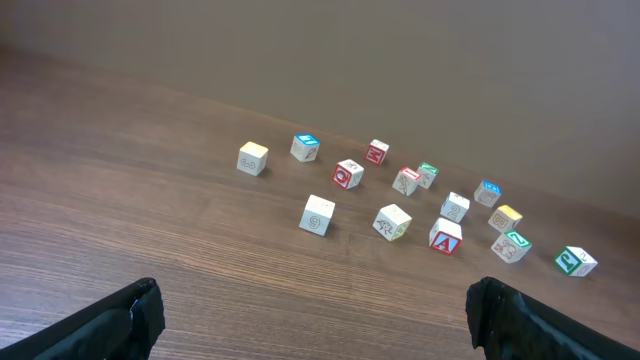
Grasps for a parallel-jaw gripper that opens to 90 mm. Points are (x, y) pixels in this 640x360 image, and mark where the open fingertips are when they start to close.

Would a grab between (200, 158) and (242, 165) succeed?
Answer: No

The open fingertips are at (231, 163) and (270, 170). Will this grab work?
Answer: Yes

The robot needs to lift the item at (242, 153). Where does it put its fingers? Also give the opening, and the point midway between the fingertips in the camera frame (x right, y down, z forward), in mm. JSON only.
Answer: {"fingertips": [[235, 157], [268, 172]], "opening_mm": 51, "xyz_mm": [-92, -22, 434]}

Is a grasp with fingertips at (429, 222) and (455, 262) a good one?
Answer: Yes

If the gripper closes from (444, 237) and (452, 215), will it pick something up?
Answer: No

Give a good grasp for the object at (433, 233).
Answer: [[421, 231], [460, 249]]

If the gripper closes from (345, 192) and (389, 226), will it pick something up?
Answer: No

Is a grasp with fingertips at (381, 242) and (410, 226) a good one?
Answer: Yes

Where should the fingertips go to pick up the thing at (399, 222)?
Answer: [[367, 215], [412, 237]]

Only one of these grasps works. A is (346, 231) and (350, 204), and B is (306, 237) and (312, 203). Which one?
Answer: B

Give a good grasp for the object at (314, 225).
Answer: [[293, 213], [336, 228]]

